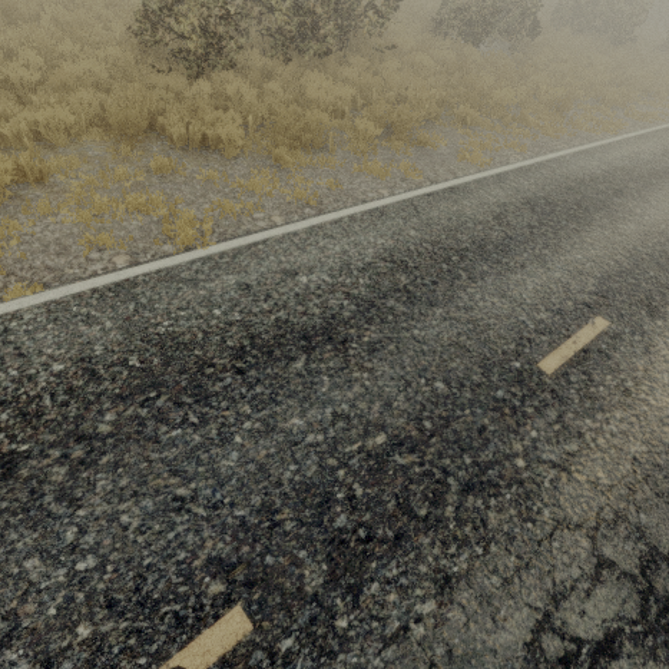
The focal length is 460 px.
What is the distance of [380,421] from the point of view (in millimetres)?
4303

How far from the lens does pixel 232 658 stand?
2766mm

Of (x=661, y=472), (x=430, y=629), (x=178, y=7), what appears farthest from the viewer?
(x=178, y=7)

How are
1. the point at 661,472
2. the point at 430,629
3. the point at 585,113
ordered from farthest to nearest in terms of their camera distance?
1. the point at 585,113
2. the point at 661,472
3. the point at 430,629

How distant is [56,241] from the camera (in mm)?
5386

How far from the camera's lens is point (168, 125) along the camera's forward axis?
24.7 ft

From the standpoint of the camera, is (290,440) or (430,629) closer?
(430,629)

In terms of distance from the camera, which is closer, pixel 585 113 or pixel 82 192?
pixel 82 192

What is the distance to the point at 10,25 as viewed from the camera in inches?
372

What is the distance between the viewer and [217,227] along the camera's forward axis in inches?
248

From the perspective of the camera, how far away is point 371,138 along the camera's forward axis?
9.25 m

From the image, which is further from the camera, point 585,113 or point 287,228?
point 585,113

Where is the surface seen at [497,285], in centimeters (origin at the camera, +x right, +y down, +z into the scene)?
(223, -67, 642)

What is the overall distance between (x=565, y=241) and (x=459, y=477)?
5.45 meters

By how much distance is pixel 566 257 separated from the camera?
747 cm

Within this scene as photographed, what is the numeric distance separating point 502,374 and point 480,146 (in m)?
7.36

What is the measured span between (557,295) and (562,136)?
8.62 metres

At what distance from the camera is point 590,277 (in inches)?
282

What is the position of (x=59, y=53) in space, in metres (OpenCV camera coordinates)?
(-5.51, -5.61, 8.99)

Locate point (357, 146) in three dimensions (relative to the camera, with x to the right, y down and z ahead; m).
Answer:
(0.43, -3.69, 9.09)

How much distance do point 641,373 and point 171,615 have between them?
18.9 feet

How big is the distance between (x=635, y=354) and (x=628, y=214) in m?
4.64
